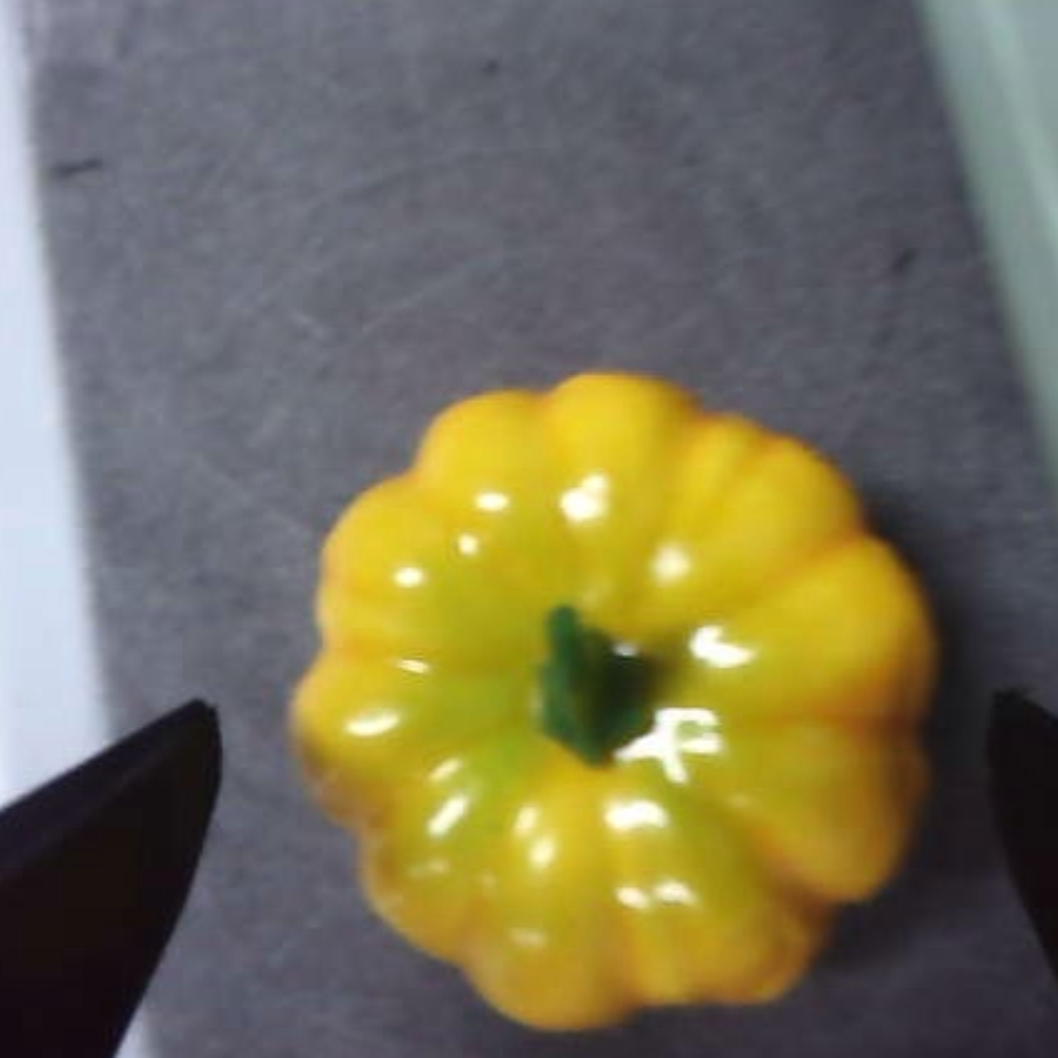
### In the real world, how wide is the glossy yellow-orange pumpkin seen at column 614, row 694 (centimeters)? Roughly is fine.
7

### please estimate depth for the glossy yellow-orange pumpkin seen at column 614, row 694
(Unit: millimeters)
123

